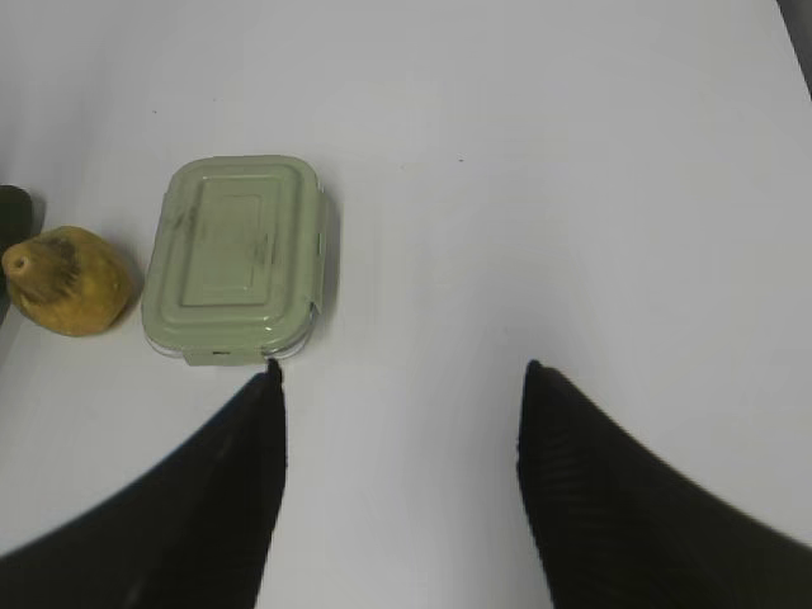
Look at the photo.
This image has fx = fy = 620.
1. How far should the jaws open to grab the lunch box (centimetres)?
10.7 cm
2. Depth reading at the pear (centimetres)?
37.8 cm
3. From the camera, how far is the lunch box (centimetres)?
38.4 cm
